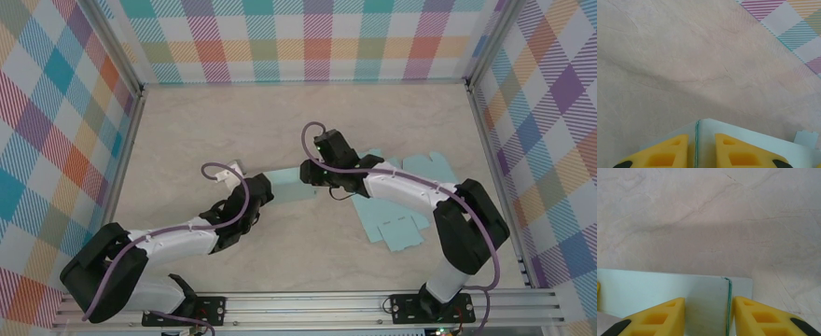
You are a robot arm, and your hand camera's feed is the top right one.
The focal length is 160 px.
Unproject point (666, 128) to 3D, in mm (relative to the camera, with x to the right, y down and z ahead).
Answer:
(-49, 51, 187)

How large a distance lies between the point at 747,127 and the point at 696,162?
0.207 meters

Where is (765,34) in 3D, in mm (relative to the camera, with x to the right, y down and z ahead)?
(162, -144, 481)

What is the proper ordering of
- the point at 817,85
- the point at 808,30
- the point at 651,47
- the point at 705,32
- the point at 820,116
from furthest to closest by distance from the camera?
the point at 817,85
the point at 808,30
the point at 820,116
the point at 705,32
the point at 651,47

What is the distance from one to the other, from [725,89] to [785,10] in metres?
0.369

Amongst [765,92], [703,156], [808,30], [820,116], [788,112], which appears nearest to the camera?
[703,156]

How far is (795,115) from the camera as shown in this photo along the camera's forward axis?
1.303 feet

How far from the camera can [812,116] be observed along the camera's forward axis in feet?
1.493

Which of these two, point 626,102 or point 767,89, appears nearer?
point 626,102

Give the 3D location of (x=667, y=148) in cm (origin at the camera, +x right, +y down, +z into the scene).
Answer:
(-1.9, 2.9, 7.3)

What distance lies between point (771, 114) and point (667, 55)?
23.5cm

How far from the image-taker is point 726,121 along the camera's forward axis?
251 millimetres

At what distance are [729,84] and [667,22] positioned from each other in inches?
5.67

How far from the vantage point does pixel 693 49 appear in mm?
266

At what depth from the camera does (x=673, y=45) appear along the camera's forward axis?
24.3cm

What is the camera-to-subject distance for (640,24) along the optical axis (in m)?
0.221

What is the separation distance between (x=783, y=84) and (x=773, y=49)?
11.2 cm

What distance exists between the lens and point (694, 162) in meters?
0.081

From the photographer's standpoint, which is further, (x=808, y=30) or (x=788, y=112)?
(x=808, y=30)

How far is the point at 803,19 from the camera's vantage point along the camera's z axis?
19.88 inches

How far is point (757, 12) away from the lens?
1.656ft

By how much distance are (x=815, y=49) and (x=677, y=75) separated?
22.01 inches
